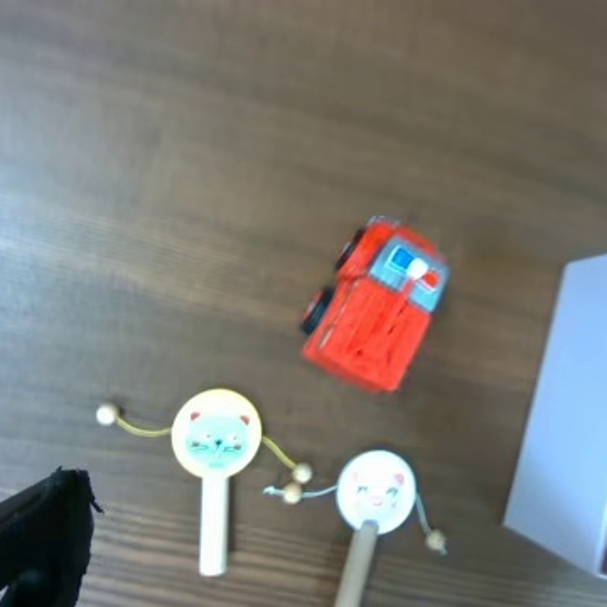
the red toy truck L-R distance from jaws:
right 0.005 m
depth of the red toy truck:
0.284 m
